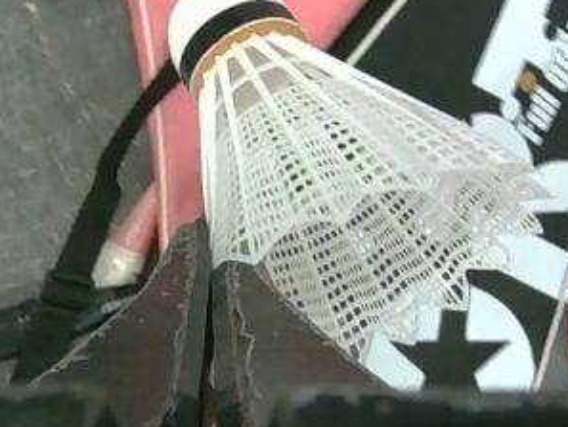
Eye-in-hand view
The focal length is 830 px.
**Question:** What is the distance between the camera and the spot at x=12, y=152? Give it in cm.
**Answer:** Estimated at 42.7 cm.

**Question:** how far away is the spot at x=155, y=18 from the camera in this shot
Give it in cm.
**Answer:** Close to 41.5 cm.

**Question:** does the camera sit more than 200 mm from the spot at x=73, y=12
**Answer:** yes

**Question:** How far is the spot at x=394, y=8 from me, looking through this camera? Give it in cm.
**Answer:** Its depth is about 43.9 cm.

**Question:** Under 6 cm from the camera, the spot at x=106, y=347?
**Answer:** no

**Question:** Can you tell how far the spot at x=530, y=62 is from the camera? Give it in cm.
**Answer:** Roughly 47.6 cm from the viewpoint.

